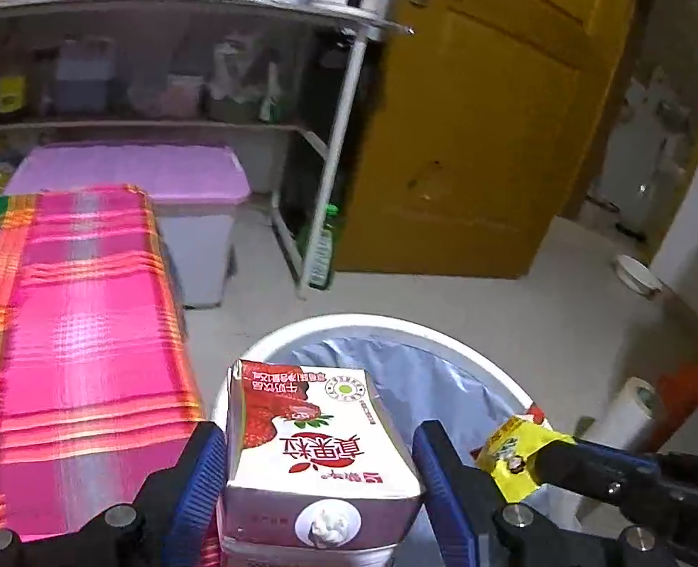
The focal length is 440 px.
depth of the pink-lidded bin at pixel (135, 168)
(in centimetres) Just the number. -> 87.4
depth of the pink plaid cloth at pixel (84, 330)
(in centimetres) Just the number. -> 22.1
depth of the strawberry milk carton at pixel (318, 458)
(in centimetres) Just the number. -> 10.7
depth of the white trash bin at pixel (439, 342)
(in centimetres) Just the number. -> 34.8
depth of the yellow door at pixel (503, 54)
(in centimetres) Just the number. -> 105.7
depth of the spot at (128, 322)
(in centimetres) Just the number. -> 23.7
